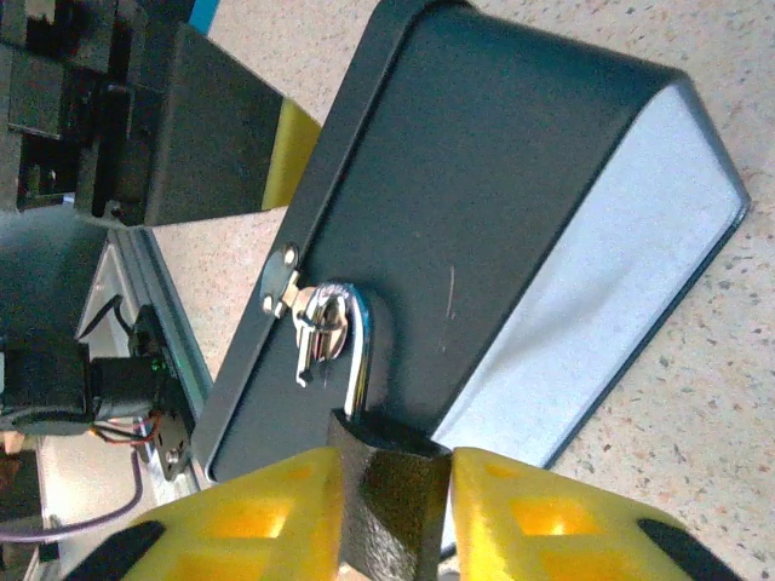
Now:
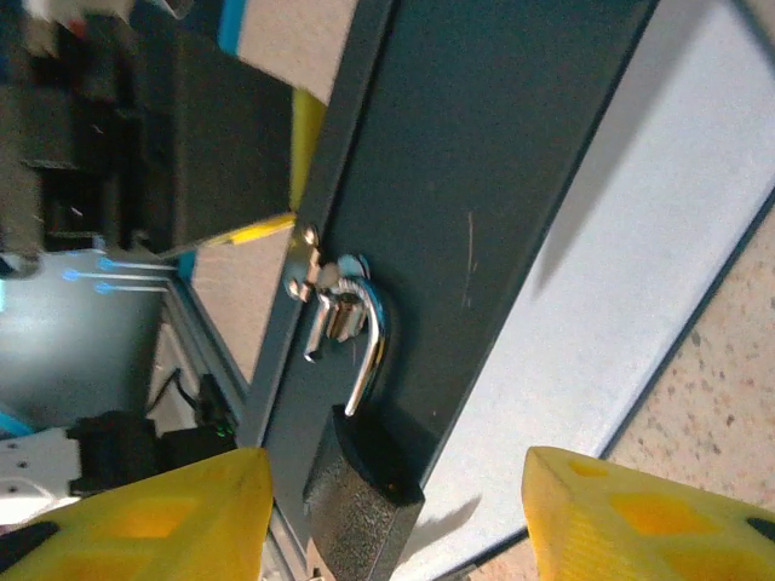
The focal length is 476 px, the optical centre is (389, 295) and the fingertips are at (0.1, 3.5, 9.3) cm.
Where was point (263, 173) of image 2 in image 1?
[243, 175]
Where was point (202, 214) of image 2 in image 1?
[178, 201]
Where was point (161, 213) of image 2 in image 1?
[137, 188]
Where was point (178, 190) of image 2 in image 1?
[157, 173]
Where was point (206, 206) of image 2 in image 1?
[183, 194]
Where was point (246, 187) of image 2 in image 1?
[225, 184]
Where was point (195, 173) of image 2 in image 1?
[176, 162]
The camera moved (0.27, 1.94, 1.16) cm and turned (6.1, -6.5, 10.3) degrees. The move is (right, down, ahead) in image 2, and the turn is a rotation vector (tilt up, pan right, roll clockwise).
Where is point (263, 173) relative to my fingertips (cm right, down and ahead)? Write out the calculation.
Same point in image 1: (243, 175)
Lens distortion: small
Without the rotation = (243, 175) rotated by (-6.1, 6.5, -10.3) degrees = (289, 252)
Disparity in y = 252 - 173 = 79 px
Pixels from centre = 252 - 295 = -43 px
Depth = (focal length × move down - pixels from centre × move ahead) / disparity = (476 × 1.94 - (-43) × 1.16) / 79 = (923.44 - (-49.88)) / 79 = 973.32 / 79 = 12.3 cm
Right of the camera = (x - centre x) × depth / focal length = (263 - 389) × 12.3 / 476 = -3.3 cm
Down from the camera = (y - centre y) × depth / focal length = (173 - 295) × 12.3 / 476 = -3.2 cm
Offset = (right, down, depth) - fingertips = (-3.3, -3.2, 12.3) - (0.1, 3.5, 9.3) = (-3.4, -6.7, 3.0) cm
Is that point where the fingertips would close? no
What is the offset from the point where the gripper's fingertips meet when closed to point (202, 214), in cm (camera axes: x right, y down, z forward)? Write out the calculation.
Same point in image 1: (178, 201)
Lens distortion: small
Without the rotation = (178, 201) rotated by (-6.1, 6.5, -10.3) degrees = (233, 288)
Disparity in y = 288 - 214 = 74 px
Pixels from centre = 288 - 295 = -7 px
Depth = (focal length × move down - pixels from centre × move ahead) / disparity = (476 × 1.94 - (-7) × 1.16) / 74 = (923.44 - (-8.12)) / 74 = 931.56 / 74 = 12.6 cm
Right of the camera = (x - centre x) × depth / focal length = (202 - 389) × 12.6 / 476 = -4.9 cm
Down from the camera = (y - centre y) × depth / focal length = (214 - 295) × 12.6 / 476 = -2.1 cm
Offset = (right, down, depth) - fingertips = (-4.9, -2.1, 12.6) - (0.1, 3.5, 9.3) = (-5.0, -5.6, 3.3) cm
Is that point where the fingertips would close? no
